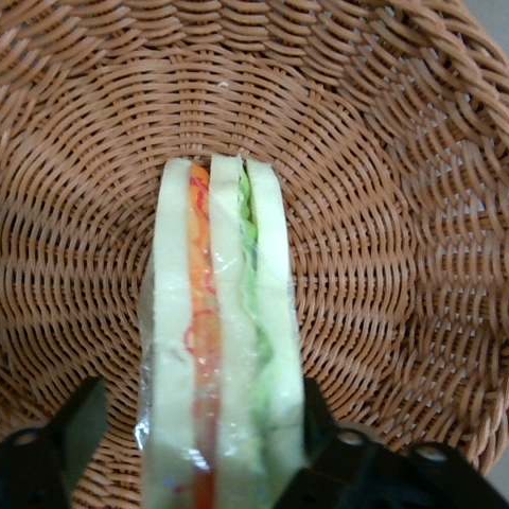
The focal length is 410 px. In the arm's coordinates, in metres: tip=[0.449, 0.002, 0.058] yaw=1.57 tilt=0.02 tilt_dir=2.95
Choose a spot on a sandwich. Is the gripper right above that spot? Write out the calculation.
Sandwich: pixel (221, 361)
Going straight down, the gripper lands at: (203, 391)
Error right in the picture ≈ 0.007 m
Error up in the picture ≈ 0.021 m
Picture right, in the arm's axes = (cos(yaw), sin(yaw)) = (cos(1.57), sin(1.57)) = (0.001, 1.000)
Picture up, in the arm's axes = (-sin(yaw), cos(yaw)) = (-1.000, 0.001)
Move = error right × picture right + error up × picture up = 0.007 × (0.001, 1.000) + 0.021 × (-1.000, 0.001) = (-0.021, 0.007) m
New position = tip + move = (0.449, 0.002) + (-0.021, 0.007) = (0.428, 0.009) m
Length of the move = √((-0.021)² + 0.007²) = 0.022 m
Lined up (within 0.02 m)? 0.022 ≥ 0.02, so no
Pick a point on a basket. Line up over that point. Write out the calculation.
Basket: pixel (402, 211)
Going straight down, the gripper lands at: (203, 391)
Error right in the picture ≈ 0.094 m
Error up in the picture ≈ 0.069 m
Picture right, in the arm's axes = (cos(yaw), sin(yaw)) = (cos(1.57), sin(1.57)) = (0.001, 1.000)
Picture up, in the arm's axes = (-sin(yaw), cos(yaw)) = (-1.000, 0.001)
Move = error right × picture right + error up × picture up = 0.094 × (0.001, 1.000) + 0.069 × (-1.000, 0.001) = (-0.069, 0.094) m
New position = tip + move = (0.449, 0.002) + (-0.069, 0.094) = (0.380, 0.096) m
Length of the move = √((-0.069)² + 0.094²) = 0.117 m
Lined up before the move (within 0.02 m)? 0.117 ≥ 0.02, so no
